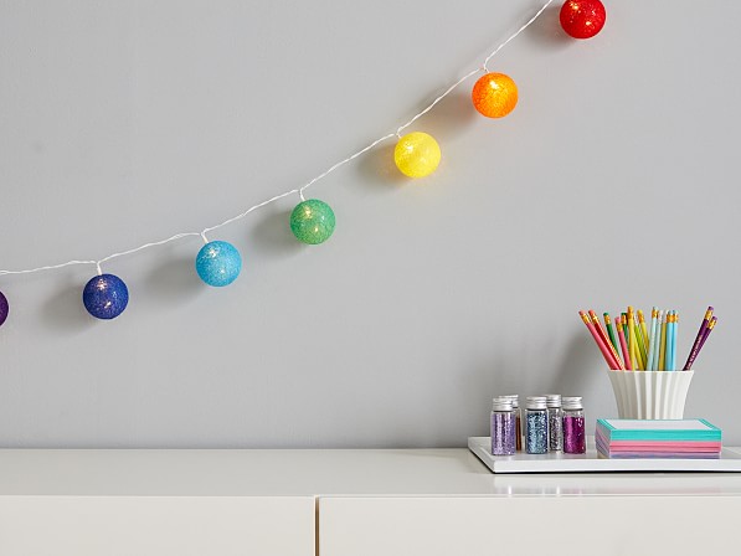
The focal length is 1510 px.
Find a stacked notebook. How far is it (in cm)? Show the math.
Location: (658, 438)
Opposite edges: (595, 437), (721, 439)
Apparent span = sqrt((721 - 595)^2 + (439 - 437)^2) = 126 px
Physical span: about 16.0 cm
Distance from the camera = focal length * physical span / apparent span = 1510 * 16.0 / 126 = 191.7 cm
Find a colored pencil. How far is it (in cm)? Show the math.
Location: (699, 338)
Opposite edges: (687, 369), (711, 305)
Apparent span = sqrt((711 - 687)^2 + (369 - 305)^2) = 68 px
Physical span: about 9.0 cm
Distance from the camera = focal length * physical span / apparent span = 1510 * 9.0 / 68 = 199.9 cm
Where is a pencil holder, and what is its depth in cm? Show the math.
Location: (651, 392)
Opposite edges: (613, 392), (688, 391)
Apparent span = sqrt((688 - 613)^2 + (392 - 391)^2) = 75 px
Physical span: about 9.7 cm
Distance from the camera = focal length * physical span / apparent span = 1510 * 9.7 / 75 = 195.3 cm
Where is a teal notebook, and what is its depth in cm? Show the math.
Location: (658, 430)
Opposite edges: (597, 427), (721, 431)
Apparent span = sqrt((721 - 597)^2 + (431 - 427)^2) = 124 px
Physical span: about 15.8 cm
Distance from the camera = focal length * physical span / apparent span = 1510 * 15.8 / 124 = 192.4 cm
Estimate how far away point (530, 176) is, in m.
2.141
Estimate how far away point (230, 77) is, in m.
2.161
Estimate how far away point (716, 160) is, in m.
2.136
